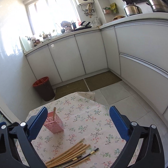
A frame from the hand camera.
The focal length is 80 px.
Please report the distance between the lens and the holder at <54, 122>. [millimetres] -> That's 323 millimetres.
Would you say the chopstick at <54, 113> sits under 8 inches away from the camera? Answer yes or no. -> no
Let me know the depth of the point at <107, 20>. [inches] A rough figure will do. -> 44 inches, roughly.
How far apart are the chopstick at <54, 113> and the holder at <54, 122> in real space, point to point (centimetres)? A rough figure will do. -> Approximately 5 centimetres.
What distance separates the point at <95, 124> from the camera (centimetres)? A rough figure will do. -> It's roughly 37 centimetres from the lens.
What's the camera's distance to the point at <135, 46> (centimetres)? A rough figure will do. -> 53 centimetres, roughly.
